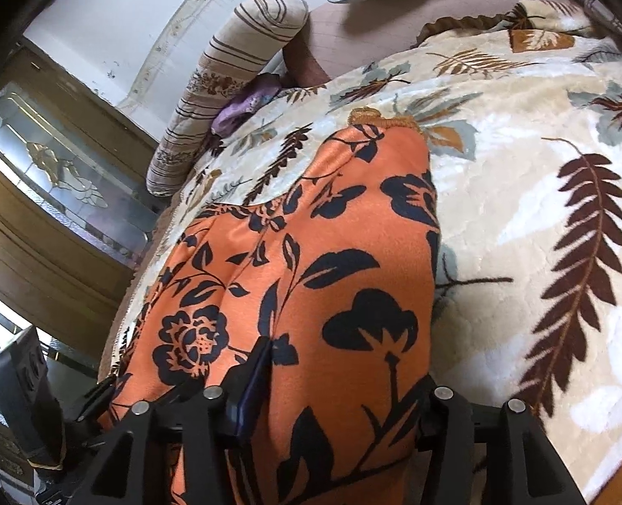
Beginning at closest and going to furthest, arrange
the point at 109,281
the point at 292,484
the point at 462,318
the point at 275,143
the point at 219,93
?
the point at 292,484 → the point at 462,318 → the point at 275,143 → the point at 219,93 → the point at 109,281

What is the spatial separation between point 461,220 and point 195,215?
1.630 ft

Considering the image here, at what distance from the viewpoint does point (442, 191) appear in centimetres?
16.9

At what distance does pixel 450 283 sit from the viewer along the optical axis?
0.419ft

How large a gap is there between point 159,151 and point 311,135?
535 millimetres

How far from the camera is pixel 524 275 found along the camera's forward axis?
0.101 metres

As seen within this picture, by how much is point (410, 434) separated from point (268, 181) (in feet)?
1.135

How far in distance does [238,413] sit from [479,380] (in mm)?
103

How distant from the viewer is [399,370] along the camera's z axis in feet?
0.248

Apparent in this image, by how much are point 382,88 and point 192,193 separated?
1.778 feet

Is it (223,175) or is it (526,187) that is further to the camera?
(223,175)

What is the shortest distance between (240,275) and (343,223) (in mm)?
82

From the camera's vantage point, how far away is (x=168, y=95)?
88.3 cm

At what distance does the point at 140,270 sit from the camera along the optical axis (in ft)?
2.064

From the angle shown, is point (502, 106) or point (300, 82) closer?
point (502, 106)

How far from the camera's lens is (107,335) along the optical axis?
776 mm

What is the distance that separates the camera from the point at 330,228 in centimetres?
11.3

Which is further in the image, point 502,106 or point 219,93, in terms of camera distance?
point 219,93

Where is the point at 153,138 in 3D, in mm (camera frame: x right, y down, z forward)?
(-785, -580, 1017)

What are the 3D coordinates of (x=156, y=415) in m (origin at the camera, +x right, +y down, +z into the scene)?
(-0.056, 0.056, 0.065)

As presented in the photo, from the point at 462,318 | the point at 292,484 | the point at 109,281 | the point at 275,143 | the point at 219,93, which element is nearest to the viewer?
the point at 292,484

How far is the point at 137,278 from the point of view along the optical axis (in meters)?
0.601

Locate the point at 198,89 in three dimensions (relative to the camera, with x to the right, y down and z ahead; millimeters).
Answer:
(-253, -368, 452)
